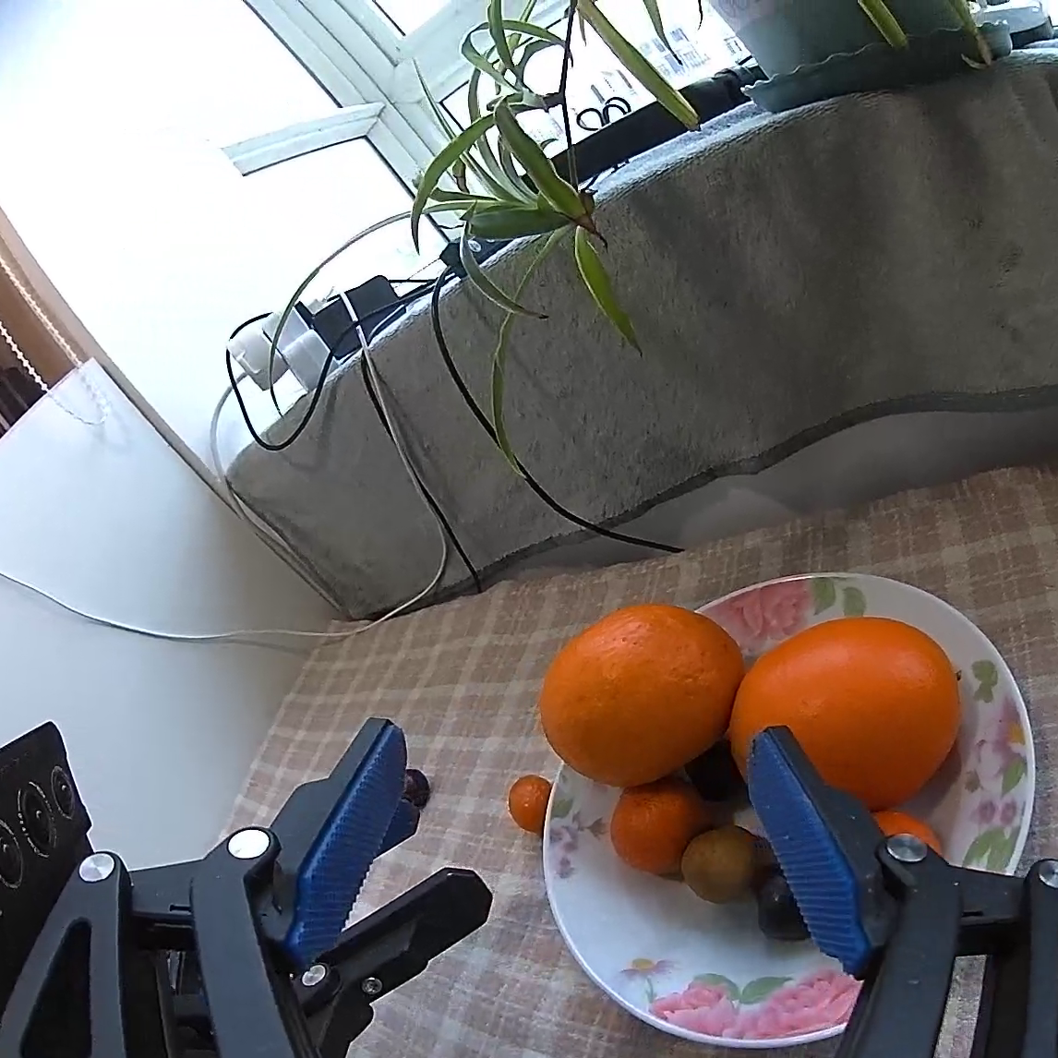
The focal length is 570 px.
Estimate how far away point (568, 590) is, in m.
0.373
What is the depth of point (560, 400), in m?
0.306
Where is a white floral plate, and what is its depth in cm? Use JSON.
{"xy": [694, 968], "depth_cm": 15.1}
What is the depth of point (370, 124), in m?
0.737
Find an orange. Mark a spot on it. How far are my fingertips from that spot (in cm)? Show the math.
Where the fingertips would meet: at (577, 739), depth ≈ 12.9 cm
Orange: at (643, 690), depth ≈ 17.2 cm
Forward = object depth − fingertip depth = 17.2 − 12.9 = 4.3 cm
Right of the fingertips ≈ 2.1 cm
Down from the fingertips ≈ -0.3 cm
Straight-line distance = √(forward² + right² + down²) = √(4.3² + 2.1² + (-0.3)²) = 4.8 cm
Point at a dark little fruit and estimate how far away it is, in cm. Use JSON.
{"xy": [781, 922], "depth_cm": 14.7}
